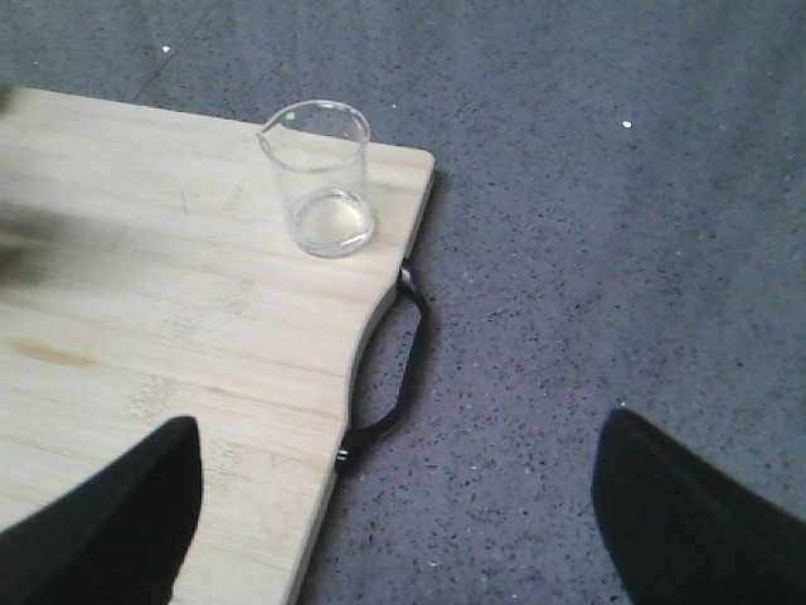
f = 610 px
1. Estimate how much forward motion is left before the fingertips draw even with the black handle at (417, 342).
About 15.9 cm.
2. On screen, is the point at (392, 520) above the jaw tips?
No.
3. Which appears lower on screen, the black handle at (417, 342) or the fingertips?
The fingertips.
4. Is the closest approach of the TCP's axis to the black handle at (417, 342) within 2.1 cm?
No.
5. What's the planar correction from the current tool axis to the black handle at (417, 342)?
Right: 0.6 cm; down: 5.2 cm.
